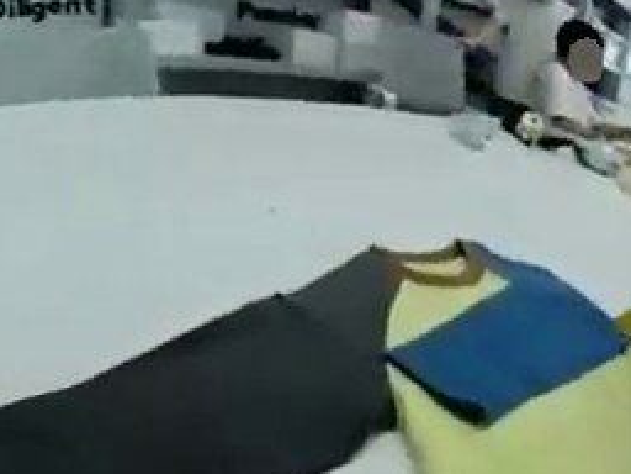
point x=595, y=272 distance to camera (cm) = 63.6
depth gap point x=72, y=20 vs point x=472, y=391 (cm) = 190.9
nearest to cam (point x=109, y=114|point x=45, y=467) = point x=45, y=467
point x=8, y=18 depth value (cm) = 206.4
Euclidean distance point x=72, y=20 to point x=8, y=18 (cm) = 32.1
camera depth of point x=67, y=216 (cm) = 46.7
